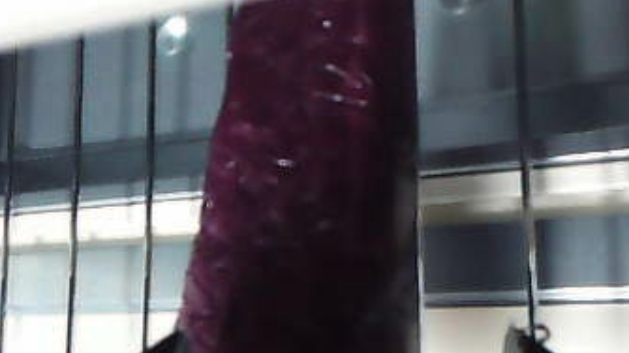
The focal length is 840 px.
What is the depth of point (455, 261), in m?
0.203
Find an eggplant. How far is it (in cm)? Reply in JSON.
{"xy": [297, 318], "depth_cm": 12.9}
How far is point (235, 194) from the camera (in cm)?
13.7
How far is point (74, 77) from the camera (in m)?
0.281
